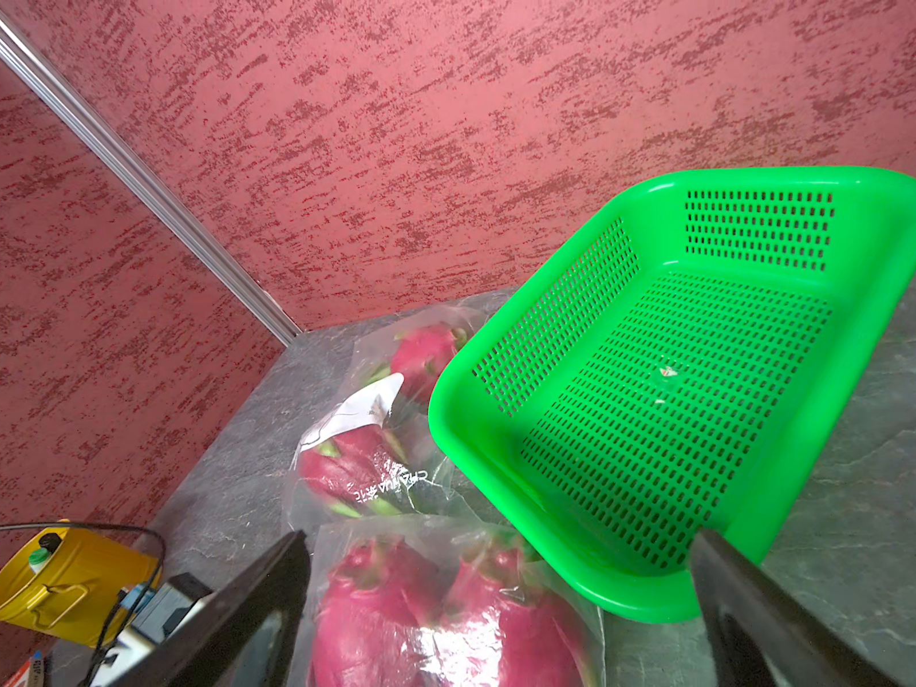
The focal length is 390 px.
Question: Distance from the end of the fingers to the bagged fruit at (x=461, y=628), please. Answer in a sentence.
Answer: It measures 18.2 centimetres.

